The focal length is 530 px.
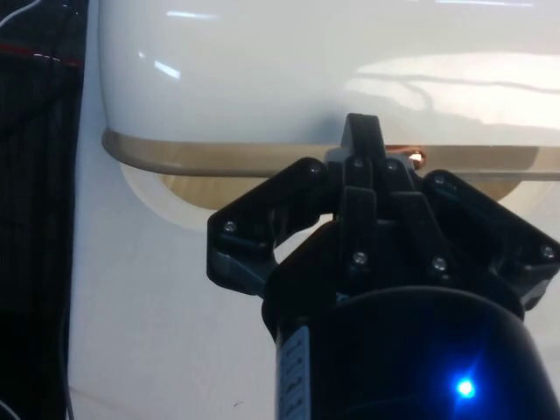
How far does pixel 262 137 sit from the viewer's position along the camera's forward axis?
27.1 centimetres

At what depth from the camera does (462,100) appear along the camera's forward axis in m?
0.267

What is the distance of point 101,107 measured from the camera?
53.3 cm

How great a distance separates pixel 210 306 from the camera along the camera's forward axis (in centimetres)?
64.5

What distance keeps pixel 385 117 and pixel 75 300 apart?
49.7 centimetres

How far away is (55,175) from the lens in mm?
1300

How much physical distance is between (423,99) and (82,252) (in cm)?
46.4

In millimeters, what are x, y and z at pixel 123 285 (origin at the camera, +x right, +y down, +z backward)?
(-186, 78, -629)

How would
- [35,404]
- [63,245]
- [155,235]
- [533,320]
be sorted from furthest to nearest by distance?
[35,404] → [63,245] → [533,320] → [155,235]

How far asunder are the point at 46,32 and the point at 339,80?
1209mm

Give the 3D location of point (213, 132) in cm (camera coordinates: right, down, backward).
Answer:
(-3.4, -4.4, -27.0)

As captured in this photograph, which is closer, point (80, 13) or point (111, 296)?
point (111, 296)

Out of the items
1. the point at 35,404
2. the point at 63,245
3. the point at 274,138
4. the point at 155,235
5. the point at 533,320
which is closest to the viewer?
the point at 274,138

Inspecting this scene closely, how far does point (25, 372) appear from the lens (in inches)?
61.90

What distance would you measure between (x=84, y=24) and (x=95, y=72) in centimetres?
84.3

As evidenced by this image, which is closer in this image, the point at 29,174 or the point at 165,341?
the point at 165,341

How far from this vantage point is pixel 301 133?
0.270 meters

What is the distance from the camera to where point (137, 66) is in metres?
0.252

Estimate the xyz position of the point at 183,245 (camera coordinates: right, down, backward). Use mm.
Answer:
(-112, 30, -607)

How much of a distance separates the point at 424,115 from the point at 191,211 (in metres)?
0.221

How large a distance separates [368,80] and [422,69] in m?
0.026

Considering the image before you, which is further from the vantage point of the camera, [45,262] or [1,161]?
[45,262]

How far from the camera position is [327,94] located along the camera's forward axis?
26.2 centimetres
